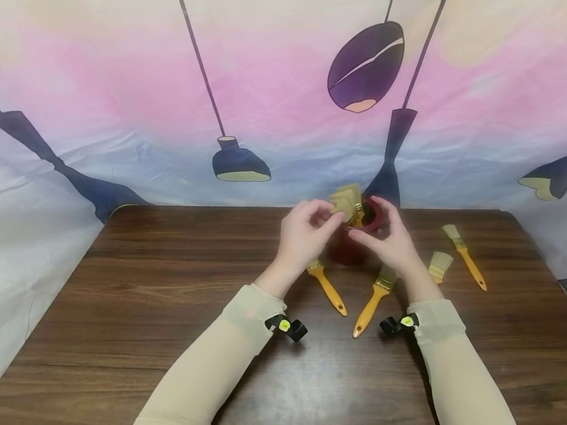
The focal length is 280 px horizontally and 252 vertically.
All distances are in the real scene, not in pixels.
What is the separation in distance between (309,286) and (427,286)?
0.714 ft

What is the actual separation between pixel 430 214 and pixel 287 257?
50.7 cm

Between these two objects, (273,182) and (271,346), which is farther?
(273,182)

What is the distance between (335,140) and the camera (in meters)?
0.484

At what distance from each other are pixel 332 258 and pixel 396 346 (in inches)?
8.50

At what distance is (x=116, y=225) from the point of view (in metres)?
0.701

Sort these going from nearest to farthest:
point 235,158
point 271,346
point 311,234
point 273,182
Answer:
point 311,234, point 271,346, point 235,158, point 273,182

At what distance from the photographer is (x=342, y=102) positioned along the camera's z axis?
0.405 m

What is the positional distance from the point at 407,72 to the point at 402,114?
0.071 m

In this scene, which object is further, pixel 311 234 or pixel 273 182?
pixel 273 182

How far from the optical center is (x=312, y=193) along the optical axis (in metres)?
0.617

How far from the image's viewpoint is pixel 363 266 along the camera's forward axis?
579 mm

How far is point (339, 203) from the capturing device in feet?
1.608

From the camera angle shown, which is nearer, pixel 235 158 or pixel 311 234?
pixel 311 234

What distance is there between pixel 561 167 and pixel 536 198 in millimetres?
88

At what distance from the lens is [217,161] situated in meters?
0.543

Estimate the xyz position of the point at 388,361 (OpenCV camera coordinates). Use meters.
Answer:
(0.174, 0.275, 0.449)

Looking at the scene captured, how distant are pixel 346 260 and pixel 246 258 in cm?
21.7

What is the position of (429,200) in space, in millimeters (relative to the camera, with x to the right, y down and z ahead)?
(346, -31, 631)

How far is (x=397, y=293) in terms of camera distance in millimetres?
530

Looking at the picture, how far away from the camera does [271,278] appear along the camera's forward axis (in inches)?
16.23

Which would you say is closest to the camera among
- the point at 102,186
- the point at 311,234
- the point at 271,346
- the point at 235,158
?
the point at 311,234

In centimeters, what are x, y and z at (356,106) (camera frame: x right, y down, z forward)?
(11.2, -18.0, 41.7)
